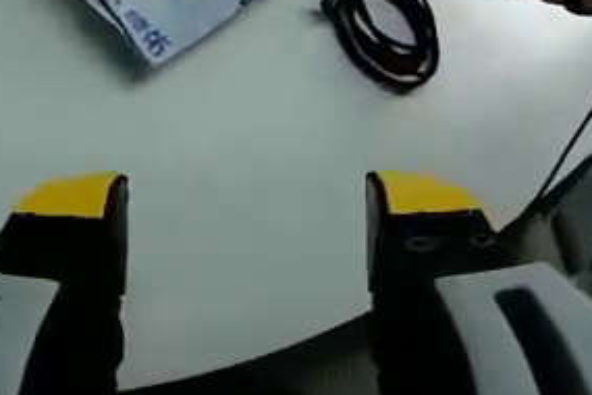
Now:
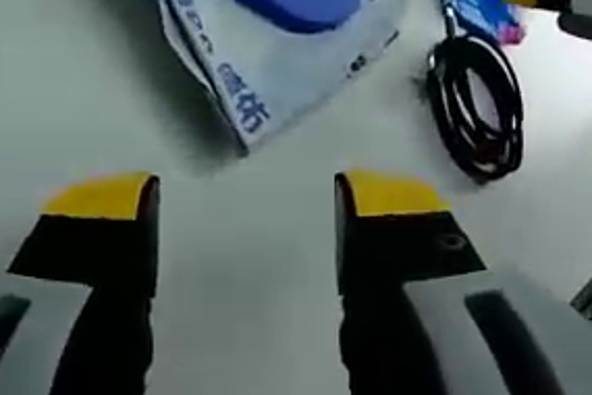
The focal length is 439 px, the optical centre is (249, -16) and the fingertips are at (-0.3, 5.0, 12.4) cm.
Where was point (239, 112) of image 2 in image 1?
[146, 43]
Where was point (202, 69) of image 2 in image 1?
[114, 17]
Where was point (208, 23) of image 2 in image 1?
out of view
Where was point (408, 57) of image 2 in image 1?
out of view
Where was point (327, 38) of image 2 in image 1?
out of view
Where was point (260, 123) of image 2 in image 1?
[163, 49]
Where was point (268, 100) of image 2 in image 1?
[170, 33]
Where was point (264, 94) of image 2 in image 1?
[166, 29]
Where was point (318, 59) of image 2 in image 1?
[212, 0]
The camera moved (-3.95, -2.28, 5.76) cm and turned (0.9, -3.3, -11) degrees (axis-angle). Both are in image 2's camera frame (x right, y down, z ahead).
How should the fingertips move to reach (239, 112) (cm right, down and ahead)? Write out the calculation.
In image 1: (146, 43)
Lens distortion: small
Corrected for the turn = (146, 43) rotated by (-0.9, 3.3, 11) degrees = (162, 31)
Shift in y = 31 − 112 = -81 px
Pixels from centre = 31 − (-16) = 47 px
Depth = (focal length × move down − pixels from centre × move ahead) / shift = (439 × (-2.28) − 47 × 5.76) / (-81) = (-1000.92 − 270.72) / (-81) = -1271.64 / (-81) = 15.7 cm
Right of the camera = (x − centre x) × depth / focal length = (239 − 249) × 15.7 / 439 = -0.4 cm
Down from the camera = (y − centre y) × depth / focal length = (112 − (-16)) × 15.7 / 439 = 4.6 cm
From the fingertips = (right, down, depth) − fingertips = (-0.4, 4.6, 15.7) − (-0.3, 5.0, 12.4) = (-0.1, -0.4, 3.3) cm
If I closed now, would that point be between the fingertips? no
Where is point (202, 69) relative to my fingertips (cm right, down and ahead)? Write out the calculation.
In image 1: (114, 17)
Lens distortion: small
Corrected for the turn = (114, 17) rotated by (-0.9, 3.3, 11) degrees = (137, 0)
Shift in y = 0 − 69 = -69 px
Pixels from centre = 0 − (-16) = 16 px
Depth = (focal length × move down − pixels from centre × move ahead) / shift = (439 × (-2.28) − 16 × 5.76) / (-69) = (-1000.92 − 92.16) / (-69) = -1093.08 / (-69) = 15.8 cm
Right of the camera = (x − centre x) × depth / focal length = (202 − 249) × 15.8 / 439 = -1.7 cm
Down from the camera = (y − centre y) × depth / focal length = (69 − (-16)) × 15.8 / 439 = 3.1 cm
From the fingertips = (right, down, depth) − fingertips = (-1.7, 3.1, 15.8) − (-0.3, 5.0, 12.4) = (-1.4, -1.9, 3.4) cm
If I closed now, would that point be between the fingertips? no
